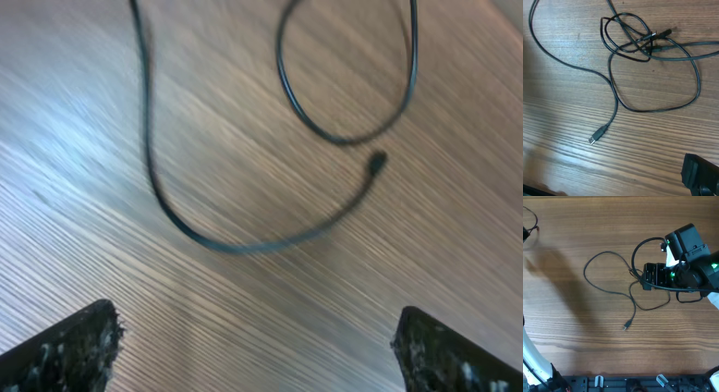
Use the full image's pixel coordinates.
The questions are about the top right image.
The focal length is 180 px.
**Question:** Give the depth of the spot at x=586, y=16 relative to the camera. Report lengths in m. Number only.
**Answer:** 0.315

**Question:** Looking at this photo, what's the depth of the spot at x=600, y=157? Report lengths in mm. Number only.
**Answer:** 353

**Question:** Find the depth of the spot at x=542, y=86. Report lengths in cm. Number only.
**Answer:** 36.1

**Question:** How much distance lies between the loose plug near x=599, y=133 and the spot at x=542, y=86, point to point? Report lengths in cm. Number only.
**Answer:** 15.8

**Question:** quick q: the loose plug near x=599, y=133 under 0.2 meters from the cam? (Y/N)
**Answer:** N.

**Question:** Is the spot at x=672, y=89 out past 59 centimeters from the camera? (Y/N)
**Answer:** N.

